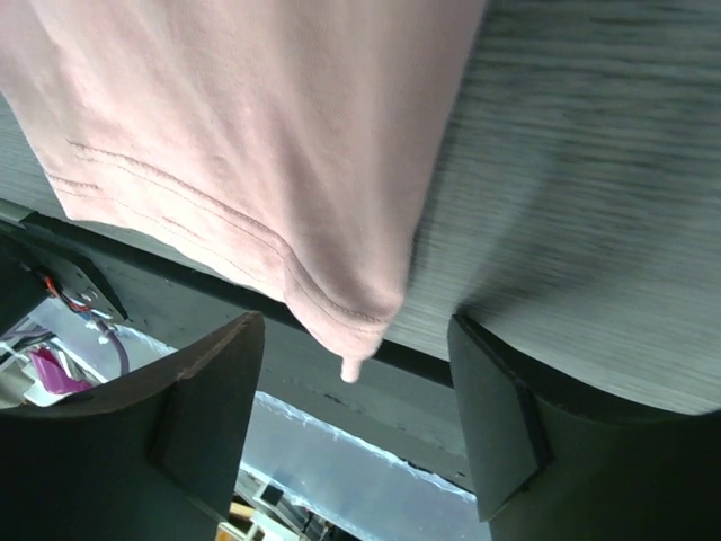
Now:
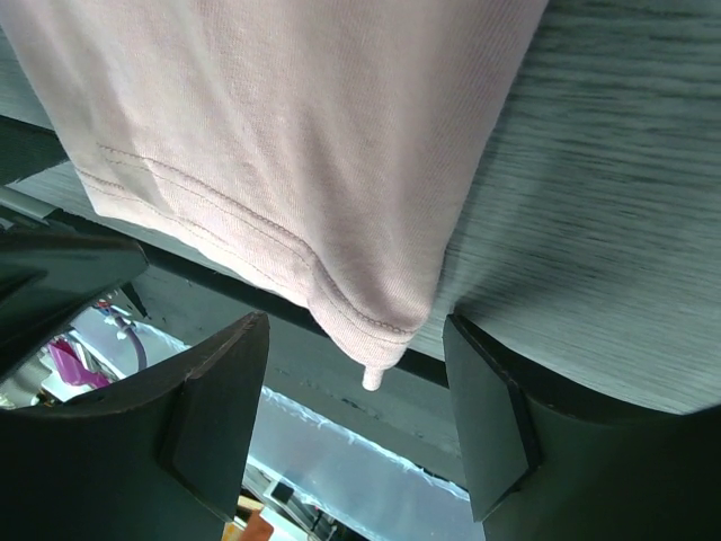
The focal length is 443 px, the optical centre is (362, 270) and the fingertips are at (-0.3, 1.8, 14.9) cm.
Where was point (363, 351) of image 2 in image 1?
[339, 341]
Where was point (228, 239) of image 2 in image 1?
[203, 235]
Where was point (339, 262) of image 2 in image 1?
[312, 252]
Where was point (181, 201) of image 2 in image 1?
[156, 197]
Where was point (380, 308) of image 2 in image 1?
[353, 297]
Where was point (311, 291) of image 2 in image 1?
[286, 283]
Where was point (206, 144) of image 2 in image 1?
[177, 139]
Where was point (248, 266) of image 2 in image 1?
[224, 262]
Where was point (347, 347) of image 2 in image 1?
[324, 339]
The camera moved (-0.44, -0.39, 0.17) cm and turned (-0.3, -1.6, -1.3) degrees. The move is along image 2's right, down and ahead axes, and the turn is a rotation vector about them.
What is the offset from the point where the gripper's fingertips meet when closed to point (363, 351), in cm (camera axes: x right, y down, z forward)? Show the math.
Same point in image 1: (339, 341)
Lens distortion: small
With the camera's turn undone = (339, 341) rotated by (0.3, 1.6, 1.3) degrees = (350, 338)
Shift in x = 350 - 363 = -13 px
Pixels from centre = 350 - 362 = -12 px
Depth = (focal length · move right - pixels from centre · move ahead) / shift = (443 · (-0.44) - (-12) · 0.17) / (-13) = (-194.92 - (-2.04)) / (-13) = -192.88 / (-13) = 14.8 cm
Right of the camera = (x - centre x) · depth / focal length = (363 - 362) · 14.8 / 443 = 0.0 cm
Down from the camera = (y - centre y) · depth / focal length = (351 - 270) · 14.8 / 443 = 2.7 cm
From the fingertips = (right, down, depth) - fingertips = (0.0, 2.7, 14.8) - (-0.3, 1.8, 14.9) = (0.3, 0.9, -0.1) cm
Between the fingers? yes
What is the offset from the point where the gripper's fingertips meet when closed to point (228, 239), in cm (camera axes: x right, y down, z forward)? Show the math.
Same point in image 1: (203, 235)
Lens distortion: small
With the camera's turn undone = (203, 235) rotated by (0.3, 1.6, 1.3) degrees = (218, 230)
Shift in x = 218 - 228 = -10 px
Pixels from centre = 218 - 362 = -144 px
Depth = (focal length · move right - pixels from centre · move ahead) / shift = (443 · (-0.44) - (-144) · 0.17) / (-10) = (-194.92 - (-24.48)) / (-10) = -170.44 / (-10) = 17.0 cm
Right of the camera = (x - centre x) · depth / focal length = (228 - 362) · 17.0 / 443 = -5.1 cm
Down from the camera = (y - centre y) · depth / focal length = (239 - 270) · 17.0 / 443 = -1.2 cm
From the fingertips = (right, down, depth) - fingertips = (-5.1, -1.2, 17.0) - (-0.3, 1.8, 14.9) = (-4.8, -3.0, 2.1) cm
Between the fingers? no
